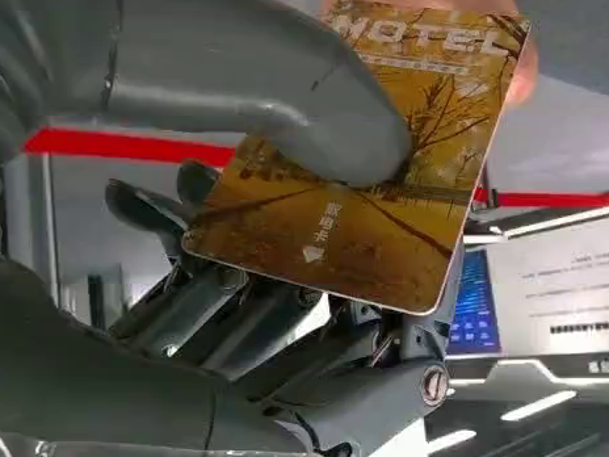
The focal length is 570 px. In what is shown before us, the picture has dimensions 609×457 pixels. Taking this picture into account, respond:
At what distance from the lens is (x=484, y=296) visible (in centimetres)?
823.9

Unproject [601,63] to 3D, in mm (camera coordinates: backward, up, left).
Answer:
(-2884, 898, -1606)

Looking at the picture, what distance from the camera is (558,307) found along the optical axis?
7276mm

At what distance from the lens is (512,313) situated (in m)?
7.84

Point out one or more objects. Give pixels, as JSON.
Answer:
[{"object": "golden-brown hotel card", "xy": [394, 235]}]

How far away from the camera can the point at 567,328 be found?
23.548 feet

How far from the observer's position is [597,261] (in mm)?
6801

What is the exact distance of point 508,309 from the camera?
7905 millimetres

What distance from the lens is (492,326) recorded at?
26.627ft

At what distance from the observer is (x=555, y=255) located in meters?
7.30

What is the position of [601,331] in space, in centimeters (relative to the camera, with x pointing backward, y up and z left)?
(-676.6, -132.5, -381.2)
